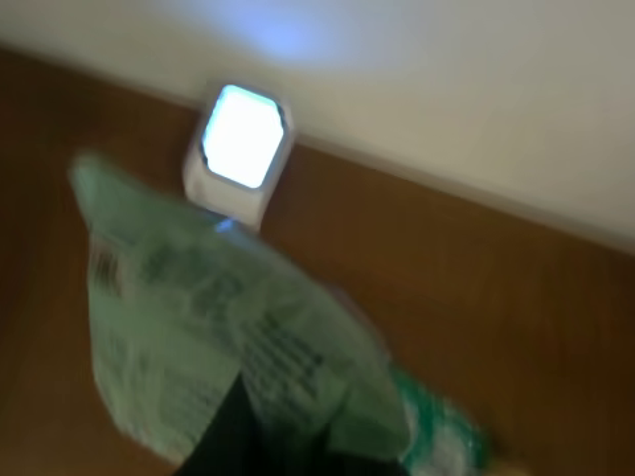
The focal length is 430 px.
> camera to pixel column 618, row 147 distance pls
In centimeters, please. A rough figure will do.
~41 cm.
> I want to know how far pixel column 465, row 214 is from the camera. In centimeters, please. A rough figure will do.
~55 cm.
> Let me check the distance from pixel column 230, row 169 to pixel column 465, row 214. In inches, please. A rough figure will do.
~12 in.
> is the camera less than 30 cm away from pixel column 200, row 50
No.
